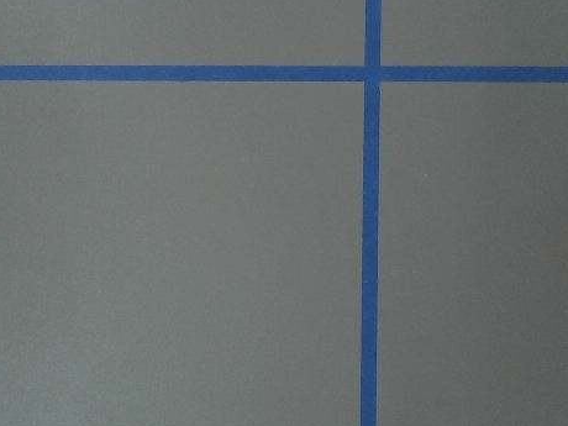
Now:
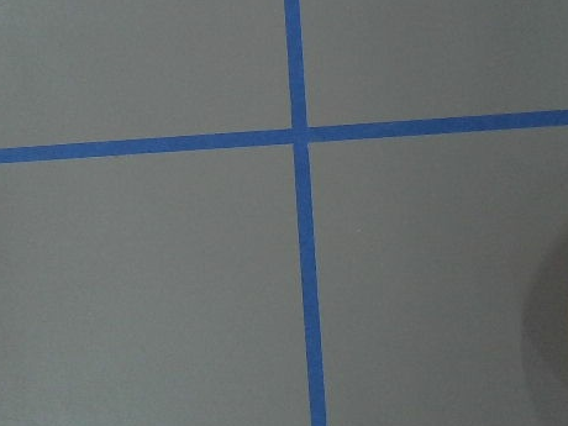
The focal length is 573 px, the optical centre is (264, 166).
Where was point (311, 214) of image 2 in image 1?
[378, 155]
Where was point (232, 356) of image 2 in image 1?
[285, 292]
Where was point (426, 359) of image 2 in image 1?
[483, 310]
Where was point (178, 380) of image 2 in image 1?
[228, 313]
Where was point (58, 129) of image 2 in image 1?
[124, 49]
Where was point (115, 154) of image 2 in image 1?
[180, 80]
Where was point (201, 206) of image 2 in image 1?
[265, 139]
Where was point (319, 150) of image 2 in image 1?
[390, 89]
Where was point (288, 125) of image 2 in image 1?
[361, 62]
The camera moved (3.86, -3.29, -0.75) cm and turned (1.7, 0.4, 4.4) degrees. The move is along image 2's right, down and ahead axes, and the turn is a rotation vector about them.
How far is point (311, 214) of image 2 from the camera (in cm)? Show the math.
Same point in image 1: (378, 155)
Lens distortion: small
With the camera's turn undone = (378, 155) rotated by (-1.7, -0.4, -4.4) degrees = (373, 163)
Shift in x = 373 − 311 = 62 px
Pixels from centre = 373 − 264 = 109 px
Depth = (focal length × move right − pixels from centre × move ahead) ÷ shift = (573 × 3.86 − 109 × (-0.75)) ÷ 62 = (2211.78 − (-81.75)) ÷ 62 = 2293.53 ÷ 62 = 37.0 cm
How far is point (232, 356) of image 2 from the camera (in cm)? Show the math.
Same point in image 1: (285, 292)
Lens distortion: small
With the camera's turn undone = (285, 292) rotated by (-1.7, -0.4, -4.4) degrees = (291, 308)
Shift in x = 291 − 232 = 59 px
Pixels from centre = 291 − 264 = 27 px
Depth = (focal length × move right − pixels from centre × move ahead) ÷ shift = (573 × 3.86 − 27 × (-0.75)) ÷ 59 = (2211.78 − (-20.25)) ÷ 59 = 2232.03 ÷ 59 = 37.8 cm
